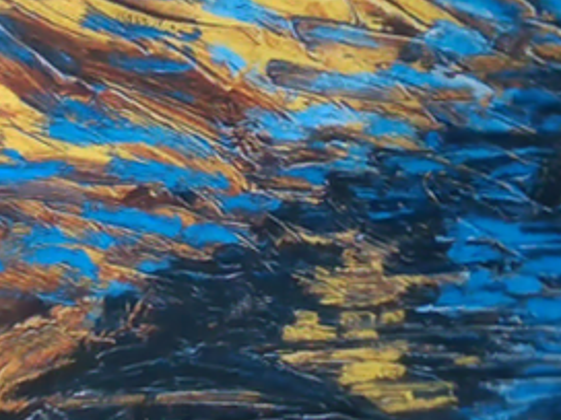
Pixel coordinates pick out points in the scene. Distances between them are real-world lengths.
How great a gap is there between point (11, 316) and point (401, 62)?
0.552 ft

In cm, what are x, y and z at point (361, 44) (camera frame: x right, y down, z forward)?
(2.9, -6.0, 33.7)

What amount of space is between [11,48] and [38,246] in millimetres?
72

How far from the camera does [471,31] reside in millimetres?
340

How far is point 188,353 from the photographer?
342 mm

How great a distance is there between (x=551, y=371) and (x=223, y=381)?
120mm

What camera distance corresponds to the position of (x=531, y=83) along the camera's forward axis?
0.34 meters

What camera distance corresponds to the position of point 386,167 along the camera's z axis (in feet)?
1.12

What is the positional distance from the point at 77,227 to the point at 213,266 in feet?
0.17

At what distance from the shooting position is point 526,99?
343 millimetres

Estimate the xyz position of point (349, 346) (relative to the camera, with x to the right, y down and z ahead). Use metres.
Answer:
(0.025, 0.050, 0.347)

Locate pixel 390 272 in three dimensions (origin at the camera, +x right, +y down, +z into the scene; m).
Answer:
(0.040, 0.023, 0.345)

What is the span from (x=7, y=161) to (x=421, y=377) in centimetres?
17.1

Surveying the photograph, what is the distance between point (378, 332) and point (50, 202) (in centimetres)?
12.9

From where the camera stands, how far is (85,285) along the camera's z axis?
1.106 ft

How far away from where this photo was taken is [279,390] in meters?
0.35

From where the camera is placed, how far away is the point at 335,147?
0.34 metres

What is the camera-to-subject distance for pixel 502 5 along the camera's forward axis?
0.34 meters
